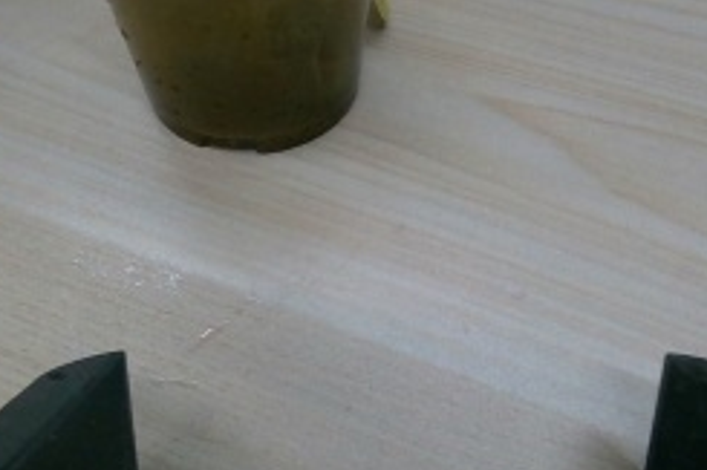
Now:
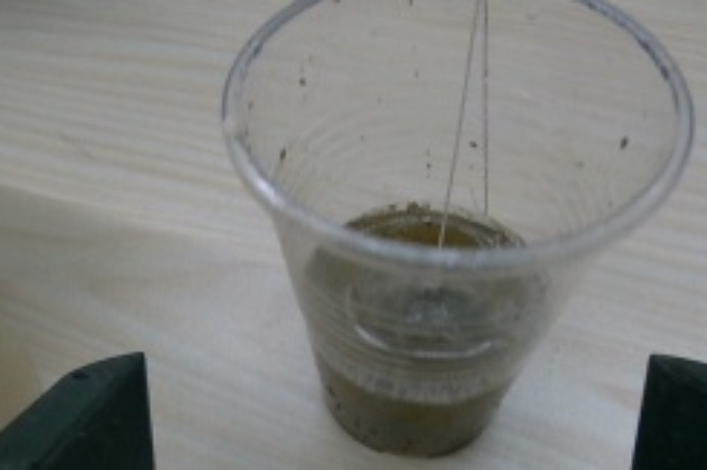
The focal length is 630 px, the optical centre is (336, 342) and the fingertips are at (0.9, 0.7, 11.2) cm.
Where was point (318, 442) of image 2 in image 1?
[131, 135]
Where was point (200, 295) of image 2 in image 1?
[23, 0]
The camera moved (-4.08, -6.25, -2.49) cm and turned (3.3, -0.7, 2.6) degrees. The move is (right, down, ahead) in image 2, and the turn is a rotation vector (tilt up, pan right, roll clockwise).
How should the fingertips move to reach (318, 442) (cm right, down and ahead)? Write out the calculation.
Same point in image 1: (131, 135)
Lens distortion: small
Corrected for the turn = (131, 135) rotated by (-3.3, 0.7, -2.6) degrees = (135, 184)
Shift in y = 184 - 442 = -258 px
Pixels from centre = 184 - 342 = -158 px
Depth = (focal length * move down - pixels from centre * move ahead) / shift = (630 * (-6.25) - (-158) * (-2.49)) / (-258) = (-3937.5 - 393.42) / (-258) = -4330.92 / (-258) = 16.8 cm
Right of the camera = (x - centre x) * depth / focal length = (318 - 336) * 16.8 / 630 = -0.5 cm
Down from the camera = (y - centre y) * depth / focal length = (442 - 342) * 16.8 / 630 = 2.7 cm
Offset = (right, down, depth) - fingertips = (-0.5, 2.7, 16.8) - (0.9, 0.7, 11.2) = (-1.4, 2.0, 5.6) cm
Between the fingers? no
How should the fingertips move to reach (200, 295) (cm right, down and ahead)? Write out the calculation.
Same point in image 1: (23, 0)
Lens distortion: small
Corrected for the turn = (23, 0) rotated by (-3.3, 0.7, -2.6) degrees = (27, 61)
Shift in y = 61 - 295 = -234 px
Pixels from centre = 61 - 342 = -281 px
Depth = (focal length * move down - pixels from centre * move ahead) / shift = (630 * (-6.25) - (-281) * (-2.49)) / (-234) = (-3937.5 - 699.69) / (-234) = -4637.19 / (-234) = 19.8 cm
Right of the camera = (x - centre x) * depth / focal length = (200 - 336) * 19.8 / 630 = -4.3 cm
Down from the camera = (y - centre y) * depth / focal length = (295 - 342) * 19.8 / 630 = -1.5 cm
Offset = (right, down, depth) - fingertips = (-4.3, -1.5, 19.8) - (0.9, 0.7, 11.2) = (-5.2, -2.2, 8.6) cm
Between the fingers? no
